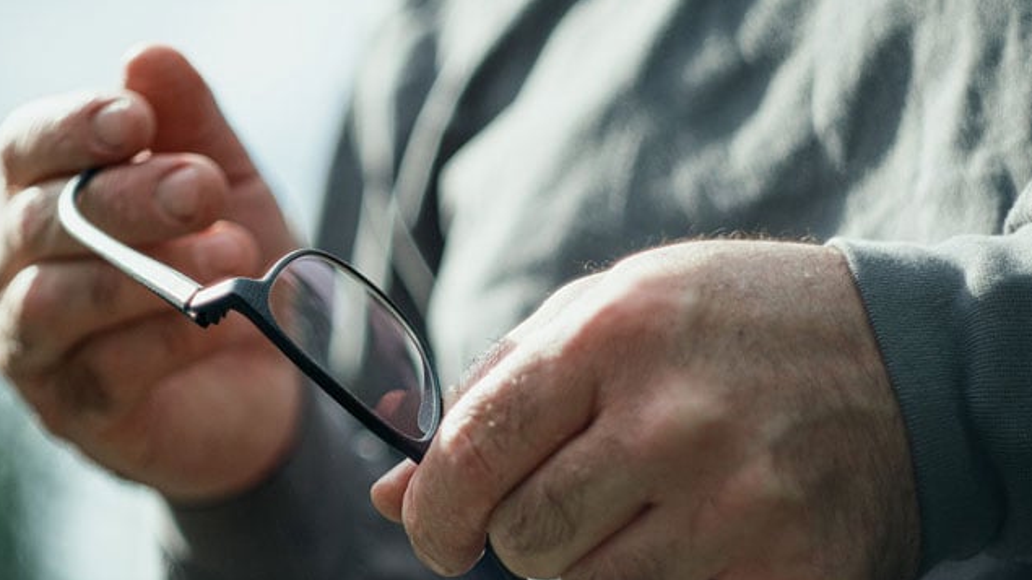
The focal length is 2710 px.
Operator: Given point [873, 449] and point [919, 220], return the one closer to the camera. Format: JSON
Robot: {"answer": "point [873, 449]"}
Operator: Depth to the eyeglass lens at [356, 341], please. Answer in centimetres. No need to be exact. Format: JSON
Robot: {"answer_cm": 55}
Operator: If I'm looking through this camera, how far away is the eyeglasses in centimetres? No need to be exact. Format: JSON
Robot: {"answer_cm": 50}
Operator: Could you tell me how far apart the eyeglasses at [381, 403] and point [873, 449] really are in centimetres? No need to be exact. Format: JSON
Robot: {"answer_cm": 9}
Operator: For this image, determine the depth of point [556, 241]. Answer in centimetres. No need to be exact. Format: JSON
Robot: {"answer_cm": 59}
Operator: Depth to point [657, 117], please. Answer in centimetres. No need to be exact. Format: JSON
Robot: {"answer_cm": 58}
